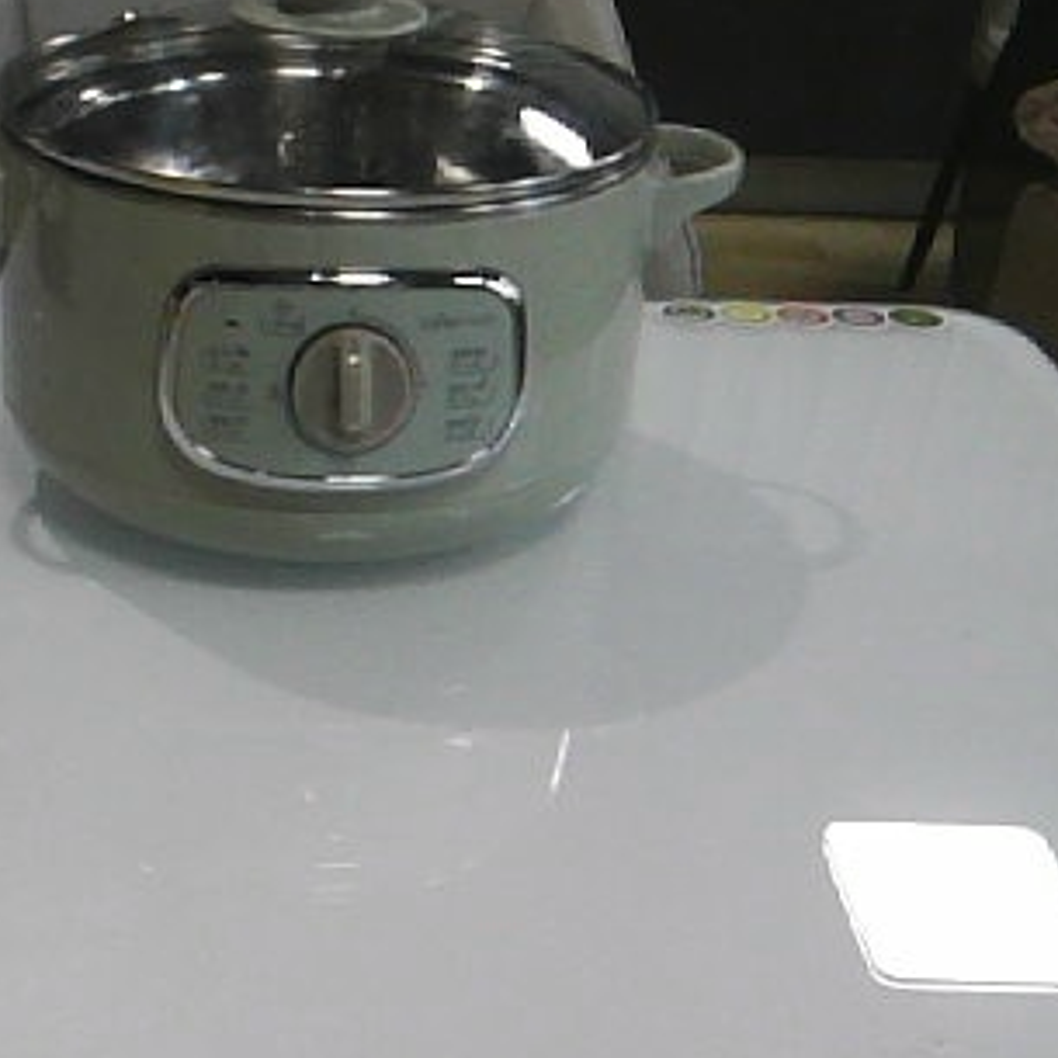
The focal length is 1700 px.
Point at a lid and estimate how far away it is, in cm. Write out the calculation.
Position in the image: (324, 133)
Endpoints: (2, 122), (650, 107)
Size in pixels = √((650 − 2)² + (122 − 107)²) = 648 px
True size ≈ 22.8 cm
Depth = focal length × true size ÷ size in pixels = 1700 × 22.8 ÷ 648 = 59.8 cm
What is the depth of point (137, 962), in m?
0.449
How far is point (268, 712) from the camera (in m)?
0.547
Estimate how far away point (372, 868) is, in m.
0.482
